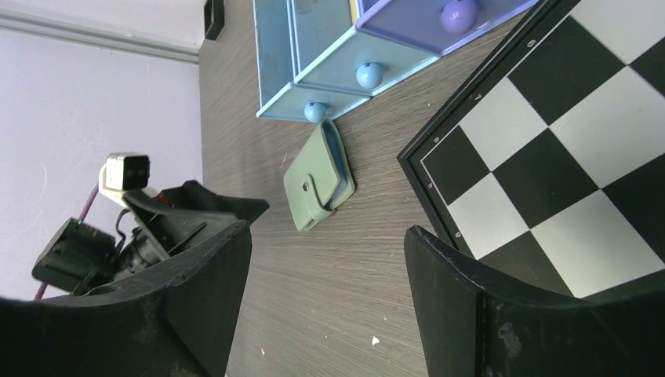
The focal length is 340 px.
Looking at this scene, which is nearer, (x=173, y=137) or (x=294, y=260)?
(x=294, y=260)

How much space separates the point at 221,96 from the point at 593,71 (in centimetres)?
62.5

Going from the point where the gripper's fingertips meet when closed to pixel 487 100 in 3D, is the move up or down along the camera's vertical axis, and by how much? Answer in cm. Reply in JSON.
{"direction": "up", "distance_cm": 6.5}

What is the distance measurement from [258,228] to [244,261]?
0.387 metres

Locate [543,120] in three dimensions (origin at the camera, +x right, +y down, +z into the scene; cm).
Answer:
(9.9, -3.3, 16.0)

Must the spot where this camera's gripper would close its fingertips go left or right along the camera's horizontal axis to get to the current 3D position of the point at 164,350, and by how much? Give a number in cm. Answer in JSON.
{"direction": "left", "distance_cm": 3.4}

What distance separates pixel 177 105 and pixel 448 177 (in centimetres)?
79.3

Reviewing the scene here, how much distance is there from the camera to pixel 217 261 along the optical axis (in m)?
0.104

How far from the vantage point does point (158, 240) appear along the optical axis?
0.349 meters

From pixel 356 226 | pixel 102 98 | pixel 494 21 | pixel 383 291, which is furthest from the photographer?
pixel 102 98

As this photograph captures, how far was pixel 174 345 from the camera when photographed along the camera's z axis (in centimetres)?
7.7

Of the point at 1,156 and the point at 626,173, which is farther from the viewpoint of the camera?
the point at 1,156

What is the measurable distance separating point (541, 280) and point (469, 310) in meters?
0.109

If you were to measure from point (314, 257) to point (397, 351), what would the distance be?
0.459ft

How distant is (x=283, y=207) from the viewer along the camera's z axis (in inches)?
17.29

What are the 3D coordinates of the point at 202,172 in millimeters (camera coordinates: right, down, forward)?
(-305, -40, 784)

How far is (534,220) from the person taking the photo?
0.538 feet

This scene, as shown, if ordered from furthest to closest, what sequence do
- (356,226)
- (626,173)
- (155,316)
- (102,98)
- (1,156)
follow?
(102,98) > (1,156) > (356,226) > (626,173) > (155,316)

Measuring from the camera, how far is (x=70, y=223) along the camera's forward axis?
0.373 metres

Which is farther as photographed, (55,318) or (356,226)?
(356,226)

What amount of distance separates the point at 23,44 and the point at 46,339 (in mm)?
912

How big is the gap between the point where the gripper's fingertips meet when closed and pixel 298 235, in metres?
0.262

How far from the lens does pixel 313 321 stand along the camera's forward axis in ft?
1.254

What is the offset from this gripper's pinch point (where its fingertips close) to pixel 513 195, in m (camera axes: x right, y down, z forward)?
(0.094, -0.014, 0.023)

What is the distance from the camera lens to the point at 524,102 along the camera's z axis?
0.547 feet

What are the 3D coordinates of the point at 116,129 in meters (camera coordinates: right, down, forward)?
(-0.489, -0.136, 0.753)

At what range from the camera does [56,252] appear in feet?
1.190
